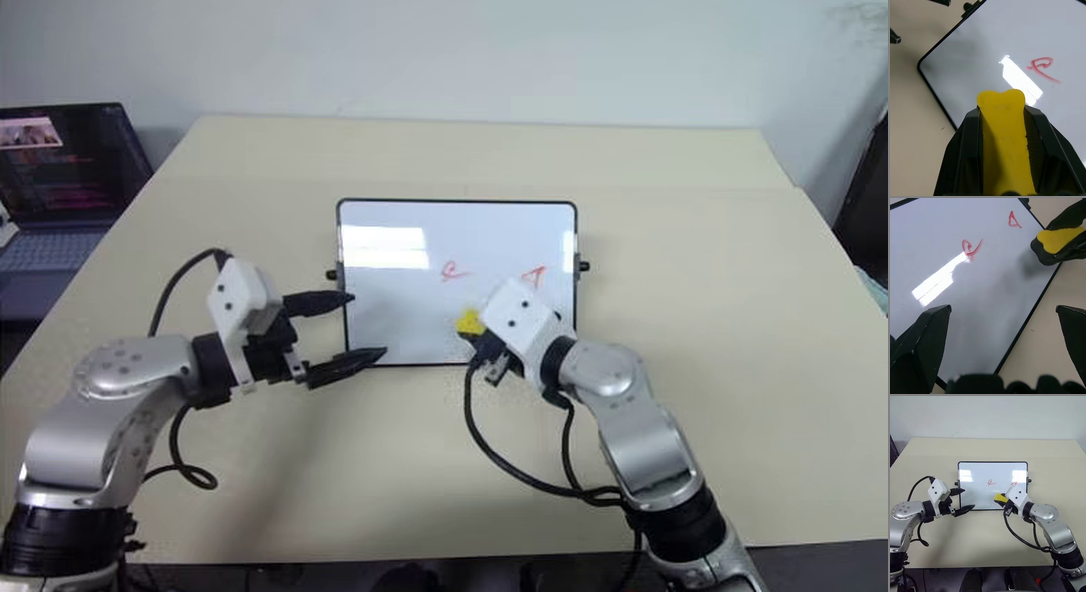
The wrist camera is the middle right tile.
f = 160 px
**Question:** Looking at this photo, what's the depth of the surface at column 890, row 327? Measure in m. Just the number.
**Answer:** 0.122

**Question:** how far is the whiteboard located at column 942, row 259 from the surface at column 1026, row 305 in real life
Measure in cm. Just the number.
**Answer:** 11.1

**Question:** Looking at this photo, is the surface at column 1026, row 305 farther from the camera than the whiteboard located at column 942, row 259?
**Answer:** Yes

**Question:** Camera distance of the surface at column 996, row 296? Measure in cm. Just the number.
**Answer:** 18.0

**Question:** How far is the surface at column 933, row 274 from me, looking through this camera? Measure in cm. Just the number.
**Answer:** 15.0

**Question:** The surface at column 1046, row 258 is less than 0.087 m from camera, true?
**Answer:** No

